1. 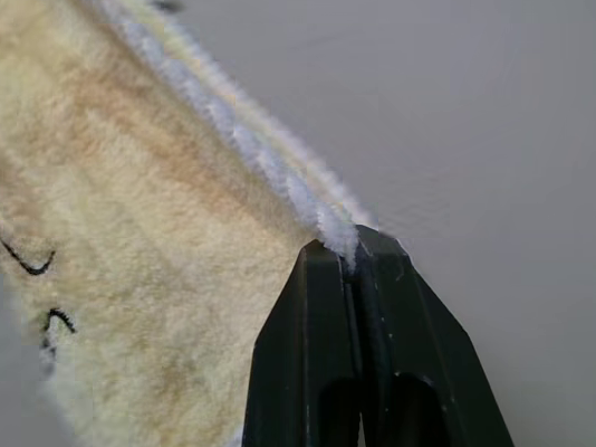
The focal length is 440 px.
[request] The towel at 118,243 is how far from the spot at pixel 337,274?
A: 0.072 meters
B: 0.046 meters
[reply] A
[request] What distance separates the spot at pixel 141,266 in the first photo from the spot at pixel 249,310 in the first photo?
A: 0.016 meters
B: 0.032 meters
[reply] B
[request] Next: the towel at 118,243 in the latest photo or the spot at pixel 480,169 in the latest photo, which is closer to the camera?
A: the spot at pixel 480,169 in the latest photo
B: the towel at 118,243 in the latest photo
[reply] B
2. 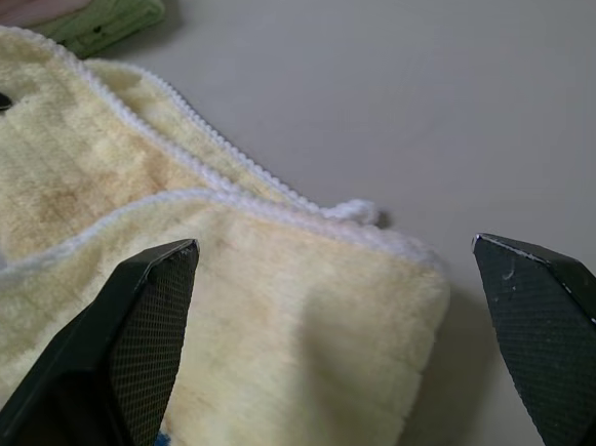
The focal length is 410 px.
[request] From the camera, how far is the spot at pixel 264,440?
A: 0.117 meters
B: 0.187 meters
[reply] A
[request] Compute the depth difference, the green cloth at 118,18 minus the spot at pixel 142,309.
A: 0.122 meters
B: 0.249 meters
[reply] B
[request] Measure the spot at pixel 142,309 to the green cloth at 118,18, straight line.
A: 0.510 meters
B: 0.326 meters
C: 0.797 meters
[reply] B
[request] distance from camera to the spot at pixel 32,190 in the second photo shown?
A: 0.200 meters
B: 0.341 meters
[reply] A
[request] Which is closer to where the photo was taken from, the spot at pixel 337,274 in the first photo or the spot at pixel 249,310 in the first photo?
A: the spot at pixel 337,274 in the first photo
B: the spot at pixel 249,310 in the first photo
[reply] A
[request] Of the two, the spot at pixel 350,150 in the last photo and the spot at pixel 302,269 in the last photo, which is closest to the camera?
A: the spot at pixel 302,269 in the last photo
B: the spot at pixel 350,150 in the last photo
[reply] A
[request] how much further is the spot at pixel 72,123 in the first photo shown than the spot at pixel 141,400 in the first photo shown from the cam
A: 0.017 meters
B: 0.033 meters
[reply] B
